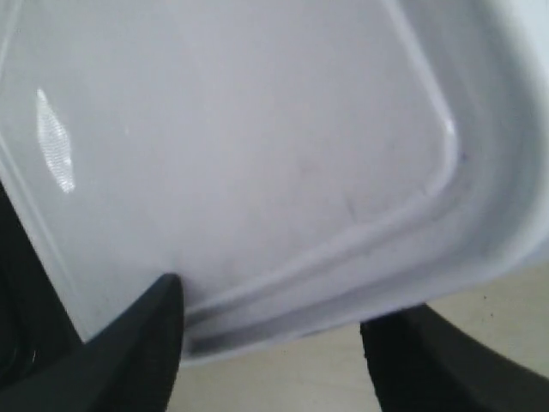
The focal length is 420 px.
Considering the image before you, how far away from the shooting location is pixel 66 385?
0.215 feet

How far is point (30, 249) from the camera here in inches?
9.74

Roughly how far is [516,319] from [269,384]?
0.127m

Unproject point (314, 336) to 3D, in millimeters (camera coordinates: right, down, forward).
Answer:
(18, 63, 182)

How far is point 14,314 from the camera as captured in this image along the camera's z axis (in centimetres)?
24.5

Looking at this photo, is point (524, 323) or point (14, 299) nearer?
point (524, 323)

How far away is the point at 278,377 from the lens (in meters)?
0.205

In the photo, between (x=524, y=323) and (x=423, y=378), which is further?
(x=524, y=323)

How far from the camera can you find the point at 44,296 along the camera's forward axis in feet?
0.830

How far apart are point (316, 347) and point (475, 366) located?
0.120 meters

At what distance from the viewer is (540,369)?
0.413ft

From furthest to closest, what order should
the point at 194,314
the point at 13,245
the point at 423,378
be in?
the point at 13,245, the point at 194,314, the point at 423,378

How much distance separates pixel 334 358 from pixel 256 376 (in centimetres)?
5.6

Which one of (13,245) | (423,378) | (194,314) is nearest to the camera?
(423,378)

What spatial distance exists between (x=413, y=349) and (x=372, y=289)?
0.014 meters

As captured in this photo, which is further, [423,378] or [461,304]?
[461,304]

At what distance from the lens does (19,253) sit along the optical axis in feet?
0.800

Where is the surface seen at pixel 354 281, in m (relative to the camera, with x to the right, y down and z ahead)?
(0.017, 0.020, 0.091)

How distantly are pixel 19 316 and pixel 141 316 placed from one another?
0.662 ft

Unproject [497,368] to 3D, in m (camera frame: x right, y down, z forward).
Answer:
(0.037, 0.030, 0.070)

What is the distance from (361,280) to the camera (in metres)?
0.090

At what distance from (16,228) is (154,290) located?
0.602 ft

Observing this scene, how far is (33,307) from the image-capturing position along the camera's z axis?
0.250 meters
